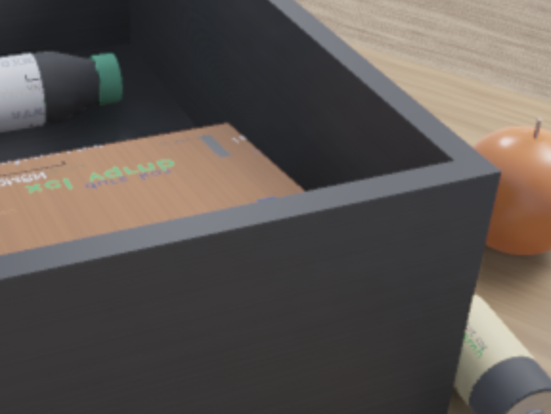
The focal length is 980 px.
Input: Find out if the bottle located at (8,94) is farther than 20 centimetres from the camera
Output: yes
Input: Compute the depth of the battery located at (506,384) in camera coordinates. Tell me briefly.
Output: It's roughly 39.2 centimetres from the lens.
Input: Relative to the camera, is the surface at (509,219) nearer than the surface at (222,344)?
Output: no
Input: Would the surface at (242,108) be more than 80 centimetres from the camera in this shot?
Output: no
Input: how far away is the surface at (182,198) from the camera in this shot
Tell me briefly.
Output: 40.5 centimetres or so.
Input: Estimate the distance from the camera to the surface at (81,301). Tell me briefly.
Output: The depth is 30.1 centimetres.
Input: At what distance from the camera does the surface at (412,290) appear? Tell me briefly.
Output: Its depth is about 36.5 centimetres.
